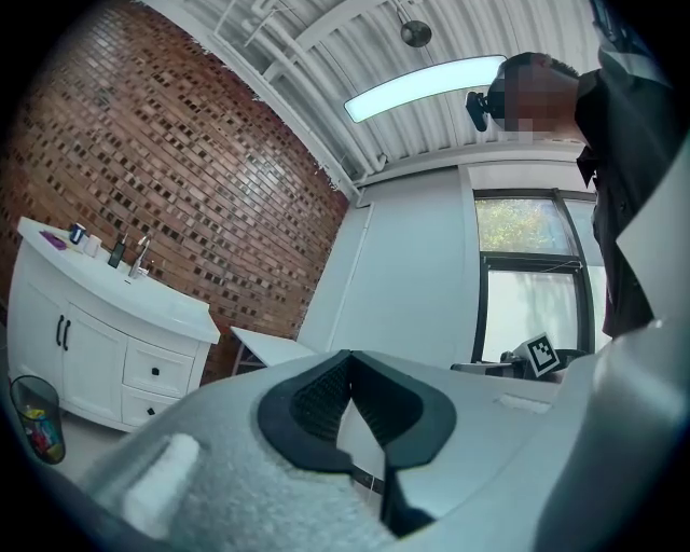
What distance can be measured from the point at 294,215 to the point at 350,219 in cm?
71.0

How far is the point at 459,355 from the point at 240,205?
1708mm

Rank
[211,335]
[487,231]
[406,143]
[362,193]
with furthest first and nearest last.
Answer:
[362,193]
[406,143]
[487,231]
[211,335]

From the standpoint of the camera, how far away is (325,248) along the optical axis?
68.18 inches

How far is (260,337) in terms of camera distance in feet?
3.35

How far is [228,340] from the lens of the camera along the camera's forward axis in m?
0.97

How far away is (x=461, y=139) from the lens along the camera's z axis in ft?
3.99

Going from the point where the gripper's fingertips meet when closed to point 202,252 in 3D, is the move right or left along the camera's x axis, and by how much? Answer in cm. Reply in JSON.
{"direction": "left", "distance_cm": 94.1}

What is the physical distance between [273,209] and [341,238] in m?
0.80

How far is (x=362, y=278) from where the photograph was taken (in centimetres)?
138.7

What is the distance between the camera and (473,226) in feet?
3.24

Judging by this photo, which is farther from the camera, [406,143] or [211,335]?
[406,143]

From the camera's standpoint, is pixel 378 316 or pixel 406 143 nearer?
pixel 378 316

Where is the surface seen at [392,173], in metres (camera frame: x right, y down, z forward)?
(0.546, -1.146, 1.720)

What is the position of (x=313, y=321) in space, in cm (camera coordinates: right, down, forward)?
(-31.1, 48.3, 145.2)

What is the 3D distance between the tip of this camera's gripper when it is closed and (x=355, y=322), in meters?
1.17

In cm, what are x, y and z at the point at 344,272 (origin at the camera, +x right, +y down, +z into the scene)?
(-2.1, 2.2, 153.5)

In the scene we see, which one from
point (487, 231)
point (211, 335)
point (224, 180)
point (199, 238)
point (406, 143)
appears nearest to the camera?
point (211, 335)

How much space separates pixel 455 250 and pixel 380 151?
1509 mm

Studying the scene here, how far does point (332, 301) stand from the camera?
1.44 m

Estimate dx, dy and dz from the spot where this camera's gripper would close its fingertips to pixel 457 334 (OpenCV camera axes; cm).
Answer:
(62.2, 31.7, 67.5)

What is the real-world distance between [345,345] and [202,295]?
3.504 ft

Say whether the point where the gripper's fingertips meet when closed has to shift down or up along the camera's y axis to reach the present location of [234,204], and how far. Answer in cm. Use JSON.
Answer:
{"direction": "up", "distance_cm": 52.5}

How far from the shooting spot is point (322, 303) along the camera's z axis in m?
1.50

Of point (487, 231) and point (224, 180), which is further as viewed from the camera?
point (487, 231)

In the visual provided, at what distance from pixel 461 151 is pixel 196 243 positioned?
2.43 meters

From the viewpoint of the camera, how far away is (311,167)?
4.961 ft
